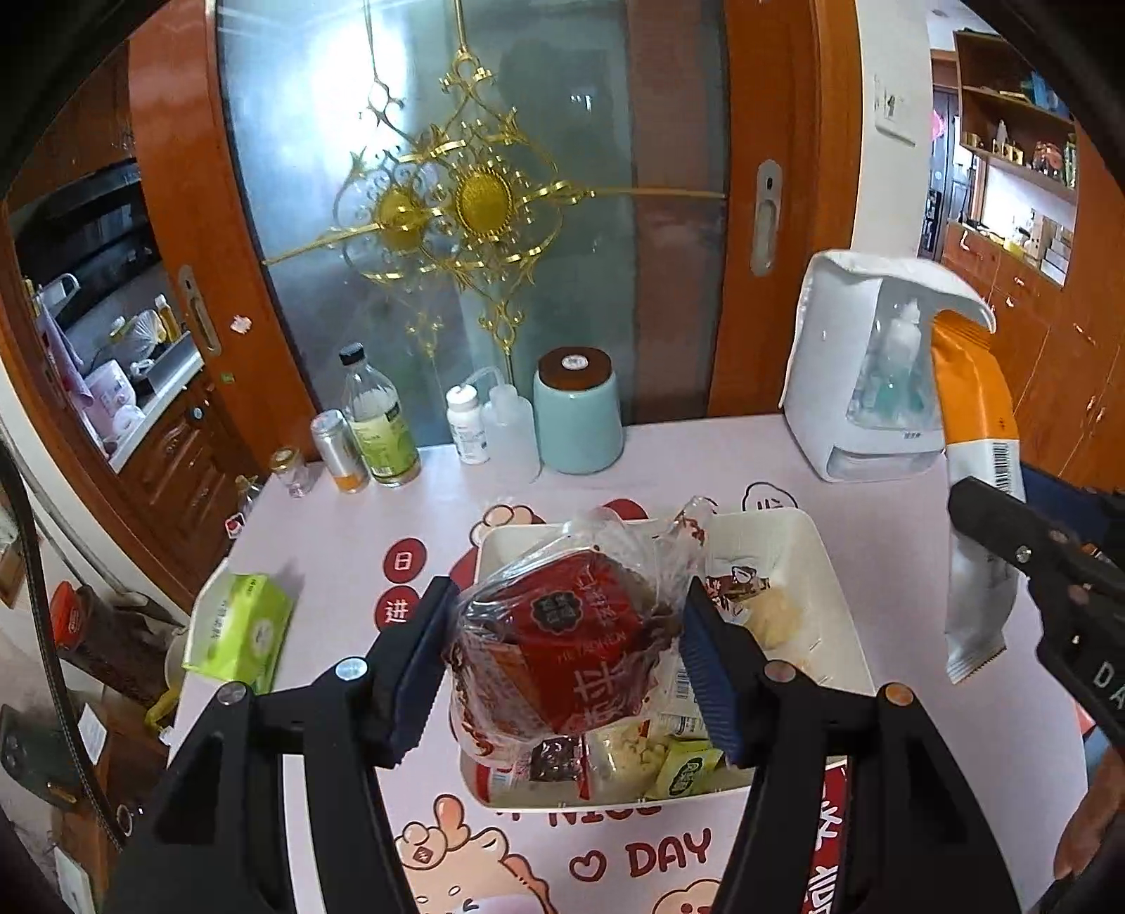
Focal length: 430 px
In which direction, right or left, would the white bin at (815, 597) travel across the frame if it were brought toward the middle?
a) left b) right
a
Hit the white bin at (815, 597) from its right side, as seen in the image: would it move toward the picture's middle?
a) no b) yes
b
